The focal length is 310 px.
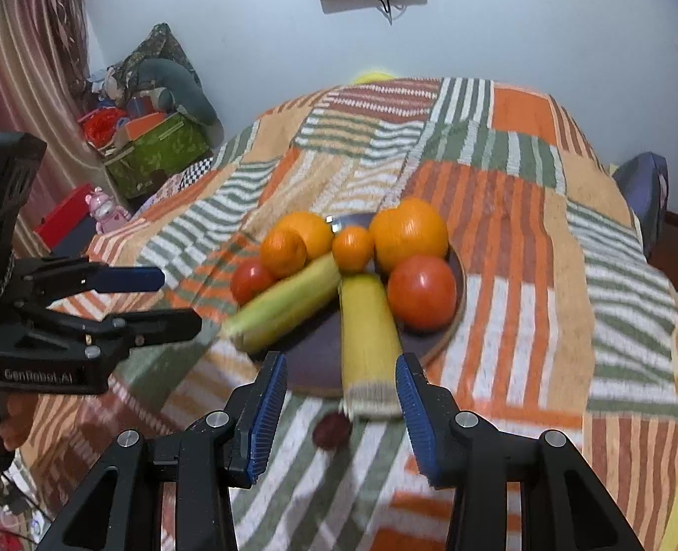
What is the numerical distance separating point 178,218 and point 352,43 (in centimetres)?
106.6

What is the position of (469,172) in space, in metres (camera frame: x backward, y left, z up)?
(-0.338, -0.158, 0.127)

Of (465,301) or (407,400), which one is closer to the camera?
(407,400)

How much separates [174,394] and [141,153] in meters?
1.39

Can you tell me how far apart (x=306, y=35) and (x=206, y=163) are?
28.32 inches

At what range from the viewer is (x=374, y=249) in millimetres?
228

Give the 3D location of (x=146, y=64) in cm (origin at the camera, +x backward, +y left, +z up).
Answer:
(-104.7, 96.5, 107.9)

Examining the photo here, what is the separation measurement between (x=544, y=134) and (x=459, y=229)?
0.28m

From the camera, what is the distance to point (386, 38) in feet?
3.05

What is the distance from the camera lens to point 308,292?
0.747 feet

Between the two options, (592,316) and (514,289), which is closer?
(592,316)

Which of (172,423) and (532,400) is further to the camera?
(172,423)

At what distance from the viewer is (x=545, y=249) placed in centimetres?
23.4

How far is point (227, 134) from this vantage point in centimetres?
148.7

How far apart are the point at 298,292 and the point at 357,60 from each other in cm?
121.2

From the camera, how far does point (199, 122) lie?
53.46 inches

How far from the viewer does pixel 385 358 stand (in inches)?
6.21

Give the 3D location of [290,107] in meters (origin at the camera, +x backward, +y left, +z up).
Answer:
(-0.509, 0.090, 0.313)

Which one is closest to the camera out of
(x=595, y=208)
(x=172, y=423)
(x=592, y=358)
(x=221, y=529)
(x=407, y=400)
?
(x=221, y=529)

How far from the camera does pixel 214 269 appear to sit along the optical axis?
12.67 inches

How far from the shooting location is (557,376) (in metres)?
0.16

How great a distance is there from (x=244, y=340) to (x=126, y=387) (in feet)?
0.51

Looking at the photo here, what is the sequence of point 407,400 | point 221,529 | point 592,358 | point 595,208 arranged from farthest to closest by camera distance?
point 595,208
point 592,358
point 407,400
point 221,529
